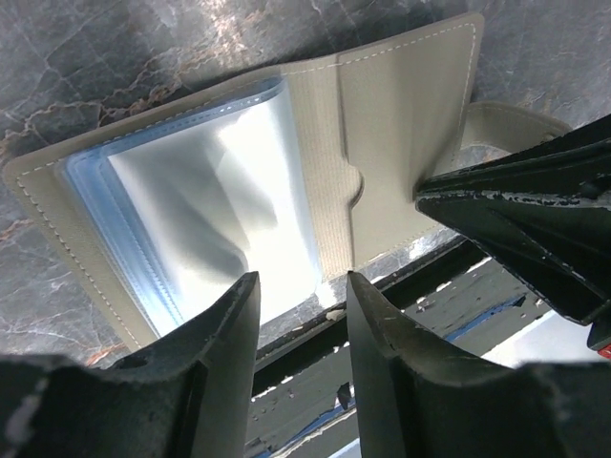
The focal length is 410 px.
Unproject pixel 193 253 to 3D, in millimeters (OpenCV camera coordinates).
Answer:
(-41, 9, 150)

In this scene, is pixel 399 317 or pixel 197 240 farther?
pixel 197 240

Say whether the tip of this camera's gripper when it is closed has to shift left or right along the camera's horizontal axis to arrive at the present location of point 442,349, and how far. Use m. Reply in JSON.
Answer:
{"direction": "right", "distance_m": 0.028}

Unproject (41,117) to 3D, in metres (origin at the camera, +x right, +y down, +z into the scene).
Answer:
(-0.072, -0.030, 0.112)

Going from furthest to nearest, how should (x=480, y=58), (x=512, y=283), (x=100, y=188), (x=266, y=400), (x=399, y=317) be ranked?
(x=512, y=283)
(x=266, y=400)
(x=480, y=58)
(x=100, y=188)
(x=399, y=317)

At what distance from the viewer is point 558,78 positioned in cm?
19.6

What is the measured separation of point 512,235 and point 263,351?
0.13 m

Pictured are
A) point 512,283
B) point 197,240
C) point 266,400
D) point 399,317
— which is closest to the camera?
point 399,317

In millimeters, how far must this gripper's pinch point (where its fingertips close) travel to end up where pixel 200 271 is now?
39

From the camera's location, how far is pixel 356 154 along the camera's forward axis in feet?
0.54

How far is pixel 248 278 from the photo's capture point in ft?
0.45

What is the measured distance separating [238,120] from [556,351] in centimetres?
42.8

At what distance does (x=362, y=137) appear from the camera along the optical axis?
0.16m

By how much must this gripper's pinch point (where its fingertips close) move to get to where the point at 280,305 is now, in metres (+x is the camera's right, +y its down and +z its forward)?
(-0.010, 0.016, 0.039)

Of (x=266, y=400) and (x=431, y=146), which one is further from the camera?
(x=266, y=400)

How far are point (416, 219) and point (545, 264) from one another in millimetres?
59

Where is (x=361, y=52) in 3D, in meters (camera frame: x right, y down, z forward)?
(0.019, -0.061, 0.142)

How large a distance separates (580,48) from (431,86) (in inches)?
3.54

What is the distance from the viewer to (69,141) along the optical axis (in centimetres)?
11.8

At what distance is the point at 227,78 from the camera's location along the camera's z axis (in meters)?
0.13

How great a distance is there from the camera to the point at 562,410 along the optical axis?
1.22 inches

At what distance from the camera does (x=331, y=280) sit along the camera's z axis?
203mm

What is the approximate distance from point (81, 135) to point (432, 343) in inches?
4.28

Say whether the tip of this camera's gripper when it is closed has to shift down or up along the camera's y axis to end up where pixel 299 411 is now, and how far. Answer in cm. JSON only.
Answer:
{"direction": "down", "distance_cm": 9.4}

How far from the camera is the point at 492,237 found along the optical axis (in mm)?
172

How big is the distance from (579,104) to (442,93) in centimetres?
10.1

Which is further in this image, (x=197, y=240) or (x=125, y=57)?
(x=197, y=240)
